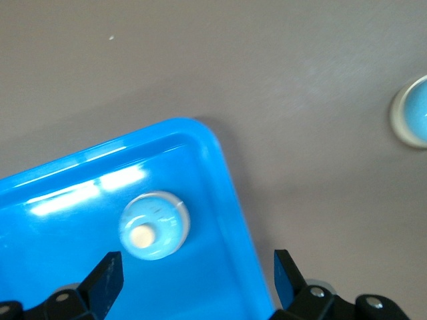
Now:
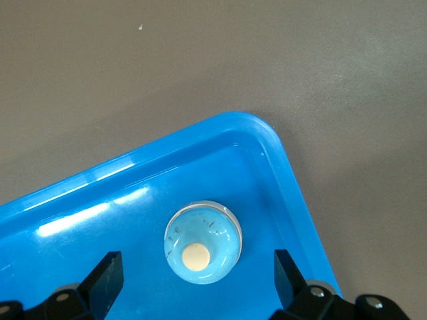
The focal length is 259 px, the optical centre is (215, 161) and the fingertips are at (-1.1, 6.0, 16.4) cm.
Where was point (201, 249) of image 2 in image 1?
[147, 231]
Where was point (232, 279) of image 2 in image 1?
[176, 259]
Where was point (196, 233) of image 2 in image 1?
[144, 217]
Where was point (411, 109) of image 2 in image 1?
[337, 122]
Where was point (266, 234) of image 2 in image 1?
[209, 225]
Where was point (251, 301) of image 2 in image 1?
[193, 278]
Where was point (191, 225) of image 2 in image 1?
[141, 210]
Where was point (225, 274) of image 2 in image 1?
[169, 253]
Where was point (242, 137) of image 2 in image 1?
[190, 139]
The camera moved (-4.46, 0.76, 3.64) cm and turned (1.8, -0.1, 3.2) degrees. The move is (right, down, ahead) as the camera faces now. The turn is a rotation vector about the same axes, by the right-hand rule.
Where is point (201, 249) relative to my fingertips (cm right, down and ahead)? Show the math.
In image 1: (147, 231)
Lens distortion: small
Corrected for the turn = (147, 231) rotated by (-1.8, 0.1, -3.2) degrees = (151, 243)
Parallax in x = 151 - 201 = -50 px
Pixels from centre = 151 - 215 = -64 px
Depth = (focal length * move right - pixels from centre * move ahead) / parallax = (259 * (-4.46) - (-64) * 3.64) / (-50) = (-1155.14 - (-232.96)) / (-50) = -922.18 / (-50) = 18.4 cm
Right of the camera = (x - centre x) * depth / focal length = (201 - 215) * 18.4 / 259 = -1.0 cm
Down from the camera = (y - centre y) * depth / focal length = (249 - 161) * 18.4 / 259 = 6.3 cm
From the fingertips = (right, down, depth) - fingertips = (-1.0, 6.3, 18.4) - (-1.1, 6.0, 16.4) = (0.1, 0.3, 2.0) cm
Between the fingers? no
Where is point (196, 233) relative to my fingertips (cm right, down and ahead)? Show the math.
In image 1: (144, 217)
Lens distortion: small
Corrected for the turn = (144, 217) rotated by (-1.8, 0.1, -3.2) degrees = (147, 229)
Parallax in x = 147 - 196 = -49 px
Pixels from centre = 147 - 215 = -68 px
Depth = (focal length * move right - pixels from centre * move ahead) / parallax = (259 * (-4.46) - (-68) * 3.64) / (-49) = (-1155.14 - (-247.52)) / (-49) = -907.62 / (-49) = 18.5 cm
Right of the camera = (x - centre x) * depth / focal length = (196 - 215) * 18.5 / 259 = -1.4 cm
Down from the camera = (y - centre y) * depth / focal length = (233 - 161) * 18.5 / 259 = 5.1 cm
From the fingertips = (right, down, depth) - fingertips = (-1.4, 5.1, 18.5) - (-1.1, 6.0, 16.4) = (-0.3, -0.9, 2.1) cm
Between the fingers? no
